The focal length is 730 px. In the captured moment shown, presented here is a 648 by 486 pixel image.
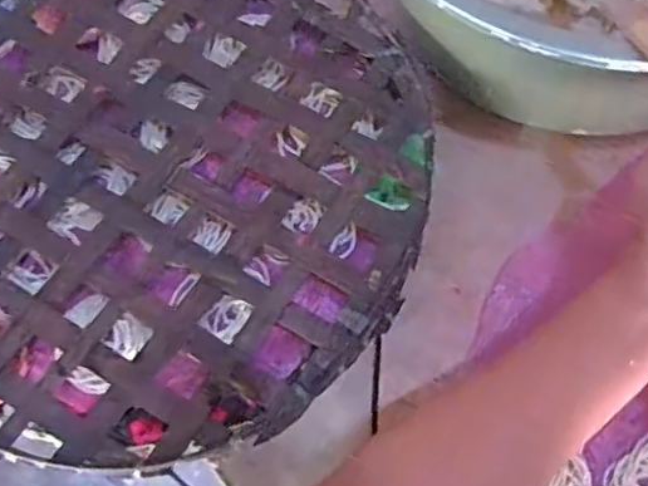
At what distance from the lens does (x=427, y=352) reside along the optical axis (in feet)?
1.755

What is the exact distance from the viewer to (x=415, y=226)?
1.607 feet

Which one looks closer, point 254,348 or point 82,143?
point 254,348

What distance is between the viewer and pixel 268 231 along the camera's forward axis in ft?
1.724

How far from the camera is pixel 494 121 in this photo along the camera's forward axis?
56.9 centimetres

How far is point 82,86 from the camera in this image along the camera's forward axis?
0.584 m

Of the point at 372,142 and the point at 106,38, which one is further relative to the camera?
the point at 106,38

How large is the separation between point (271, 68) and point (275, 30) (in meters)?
0.032

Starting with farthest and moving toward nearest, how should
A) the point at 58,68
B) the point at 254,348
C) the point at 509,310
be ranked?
the point at 58,68
the point at 509,310
the point at 254,348

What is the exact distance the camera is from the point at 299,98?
55.4cm

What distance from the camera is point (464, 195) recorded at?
57.2 centimetres

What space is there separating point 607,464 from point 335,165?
0.911 feet

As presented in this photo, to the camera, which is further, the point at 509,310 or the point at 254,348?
the point at 509,310

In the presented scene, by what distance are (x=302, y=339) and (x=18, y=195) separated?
9.37 inches

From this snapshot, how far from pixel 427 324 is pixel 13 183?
1.055ft

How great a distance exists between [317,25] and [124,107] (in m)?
0.159

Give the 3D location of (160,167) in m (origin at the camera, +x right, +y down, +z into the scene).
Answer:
(-0.121, -0.056, 0.549)

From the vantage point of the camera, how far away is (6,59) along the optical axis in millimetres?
592

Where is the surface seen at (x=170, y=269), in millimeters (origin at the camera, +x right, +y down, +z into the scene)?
(-106, 18, 517)

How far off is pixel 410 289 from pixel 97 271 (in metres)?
0.224

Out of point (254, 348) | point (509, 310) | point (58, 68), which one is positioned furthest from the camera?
point (58, 68)

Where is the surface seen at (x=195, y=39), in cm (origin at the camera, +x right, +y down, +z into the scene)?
(-10.1, -16.1, 57.8)

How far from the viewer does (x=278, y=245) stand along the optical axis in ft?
1.708
